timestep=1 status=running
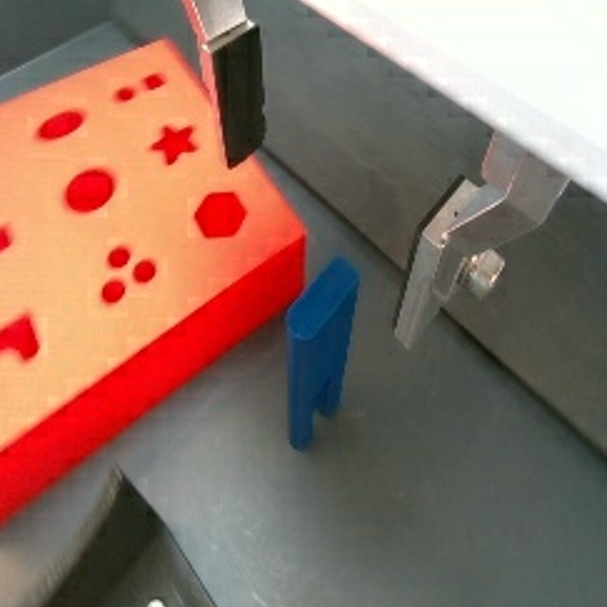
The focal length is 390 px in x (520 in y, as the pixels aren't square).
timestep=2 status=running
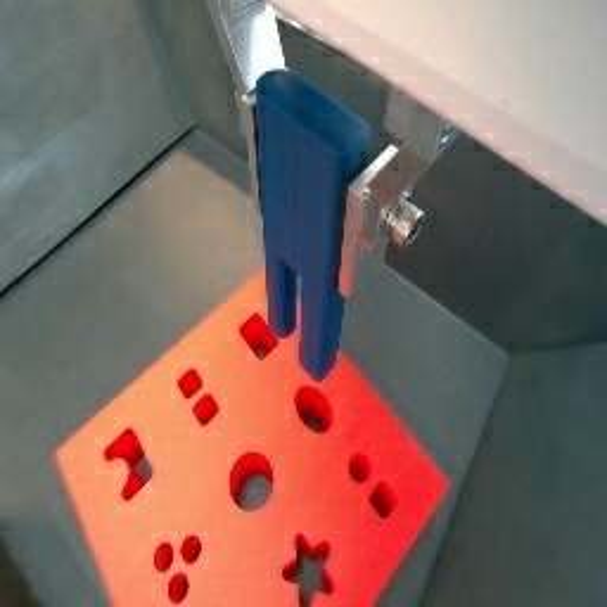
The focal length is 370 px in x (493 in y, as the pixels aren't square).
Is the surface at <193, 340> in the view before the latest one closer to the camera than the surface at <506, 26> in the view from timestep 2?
Nope

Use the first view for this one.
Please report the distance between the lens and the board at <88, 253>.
244mm

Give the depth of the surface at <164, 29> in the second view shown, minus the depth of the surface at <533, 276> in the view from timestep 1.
264mm

